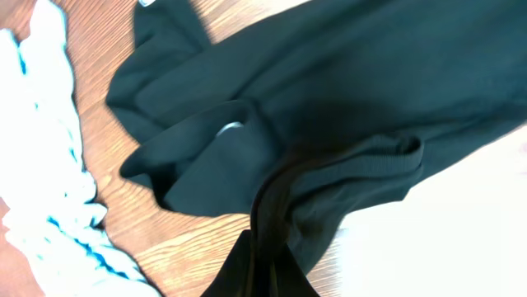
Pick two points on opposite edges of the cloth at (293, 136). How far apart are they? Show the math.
Real span ≈ 38.4 cm
Opposite edges: (132, 136), (501, 136)
Span in pixels = 501 - 132 = 369 px
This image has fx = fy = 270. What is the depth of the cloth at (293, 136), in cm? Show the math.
Distance from the camera = focal length * real span / span in pixels = 270 * 38.4 / 369 = 28.1 cm
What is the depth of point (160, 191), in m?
0.284
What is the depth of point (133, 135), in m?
0.330
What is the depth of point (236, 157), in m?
0.285
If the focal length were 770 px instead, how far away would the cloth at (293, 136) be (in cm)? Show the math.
Distance from the camera = focal length * real span / span in pixels = 770 * 38.4 / 369 = 80.1 cm
